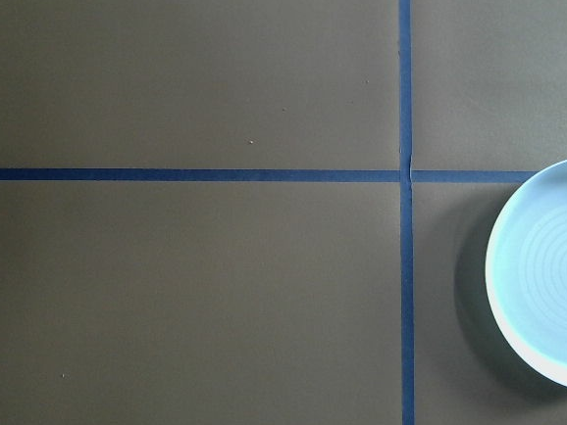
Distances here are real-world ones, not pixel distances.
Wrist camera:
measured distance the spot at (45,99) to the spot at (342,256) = 10.9 in.
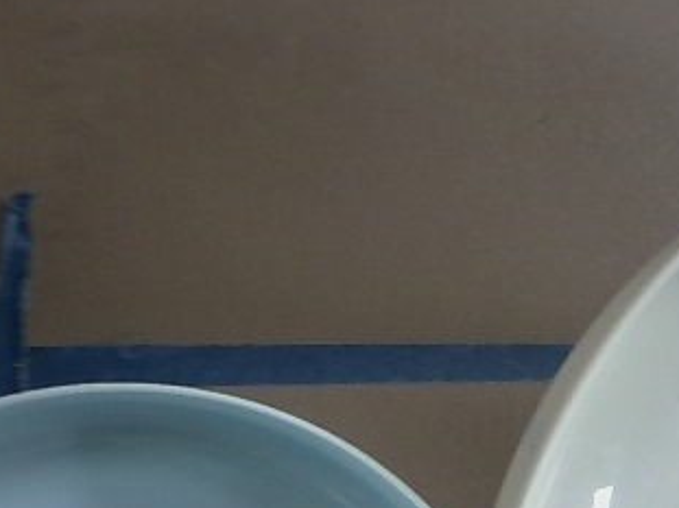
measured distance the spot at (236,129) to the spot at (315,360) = 2.4 in.
